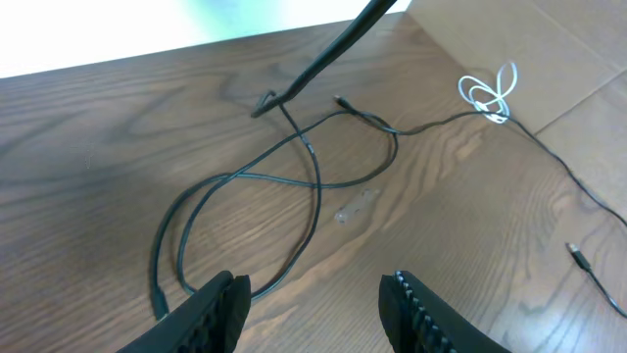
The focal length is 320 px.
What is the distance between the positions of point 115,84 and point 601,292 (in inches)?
28.61

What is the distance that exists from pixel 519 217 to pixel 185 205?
493 mm

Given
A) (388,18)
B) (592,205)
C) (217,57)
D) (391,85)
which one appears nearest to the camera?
(217,57)

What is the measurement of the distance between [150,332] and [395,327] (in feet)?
0.209

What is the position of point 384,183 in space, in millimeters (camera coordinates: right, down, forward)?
(93, 10, 431)

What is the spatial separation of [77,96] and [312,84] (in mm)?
294

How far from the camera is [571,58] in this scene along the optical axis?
0.579m

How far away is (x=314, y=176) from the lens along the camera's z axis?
395 millimetres

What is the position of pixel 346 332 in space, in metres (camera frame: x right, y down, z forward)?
(0.029, 0.151, 0.306)

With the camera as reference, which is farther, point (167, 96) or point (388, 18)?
point (388, 18)

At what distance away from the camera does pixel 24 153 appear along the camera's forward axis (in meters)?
0.284

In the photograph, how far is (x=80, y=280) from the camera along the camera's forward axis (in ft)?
0.819

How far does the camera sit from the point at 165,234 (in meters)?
0.292

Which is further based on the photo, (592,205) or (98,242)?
(592,205)

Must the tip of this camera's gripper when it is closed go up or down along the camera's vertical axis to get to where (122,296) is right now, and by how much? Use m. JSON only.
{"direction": "down", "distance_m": 0.063}

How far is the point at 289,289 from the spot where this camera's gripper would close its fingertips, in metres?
0.227

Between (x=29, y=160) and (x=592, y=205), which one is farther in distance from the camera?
(x=592, y=205)

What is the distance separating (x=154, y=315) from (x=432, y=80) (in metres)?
0.606

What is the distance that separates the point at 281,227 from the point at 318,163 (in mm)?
107

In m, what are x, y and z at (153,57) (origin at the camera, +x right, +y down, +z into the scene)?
(-0.205, -0.150, 0.398)

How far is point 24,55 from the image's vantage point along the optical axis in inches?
12.28

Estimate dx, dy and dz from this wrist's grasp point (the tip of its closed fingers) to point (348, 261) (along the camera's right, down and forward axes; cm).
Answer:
(3.6, 5.9, 25.3)

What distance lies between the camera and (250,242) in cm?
31.8

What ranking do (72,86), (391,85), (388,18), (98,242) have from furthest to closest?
(388,18)
(391,85)
(72,86)
(98,242)

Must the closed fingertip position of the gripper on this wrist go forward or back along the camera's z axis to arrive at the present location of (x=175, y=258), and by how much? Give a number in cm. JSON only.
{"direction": "forward", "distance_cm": 19.0}

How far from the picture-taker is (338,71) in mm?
530

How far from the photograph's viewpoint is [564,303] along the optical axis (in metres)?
0.438
